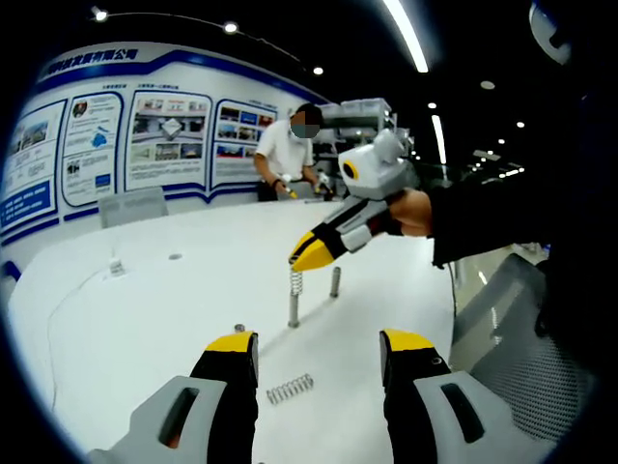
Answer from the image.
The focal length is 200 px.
Tell me which of the loose spring @ 291,390 and pixel 407,296 sits nearer to the lens. The loose spring @ 291,390.
does pixel 293,96 sit closer to the lens than pixel 214,305 does
Return a boolean. False
closer one? pixel 360,239 / pixel 204,107 Pixel 360,239.
I want to know how far the loose spring @ 291,390 is from pixel 214,305. 195 mm.
distance camera pixel 183,216 880 mm.
